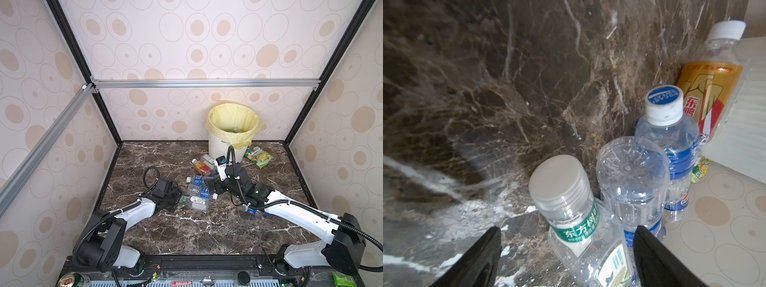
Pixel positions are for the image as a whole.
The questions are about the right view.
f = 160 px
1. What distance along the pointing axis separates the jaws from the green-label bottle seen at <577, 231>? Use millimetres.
12 millimetres
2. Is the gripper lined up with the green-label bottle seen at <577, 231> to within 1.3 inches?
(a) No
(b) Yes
b
